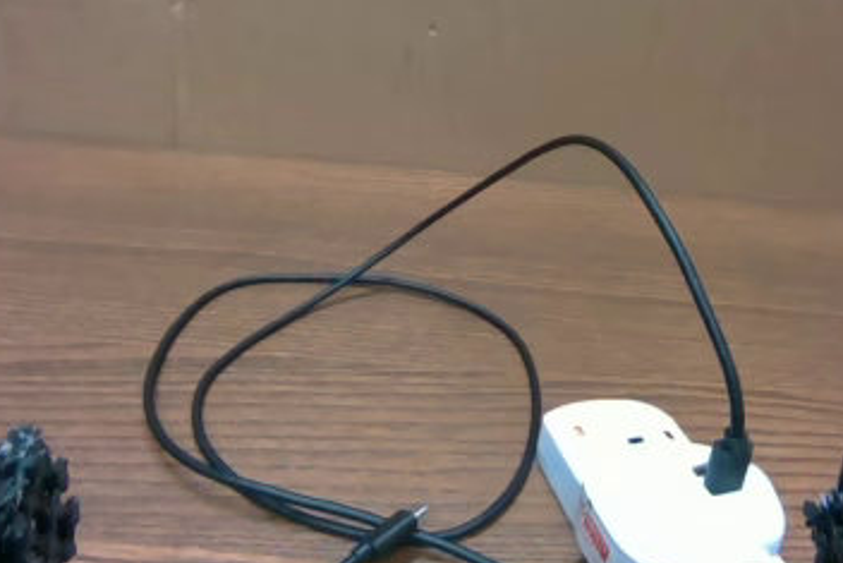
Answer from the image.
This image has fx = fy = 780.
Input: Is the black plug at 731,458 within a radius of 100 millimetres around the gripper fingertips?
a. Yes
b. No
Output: b. No
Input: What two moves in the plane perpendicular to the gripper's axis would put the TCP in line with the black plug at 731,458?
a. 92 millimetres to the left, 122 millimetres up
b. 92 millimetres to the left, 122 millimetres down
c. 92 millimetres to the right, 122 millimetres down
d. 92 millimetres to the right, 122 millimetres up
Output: c. 92 millimetres to the right, 122 millimetres down
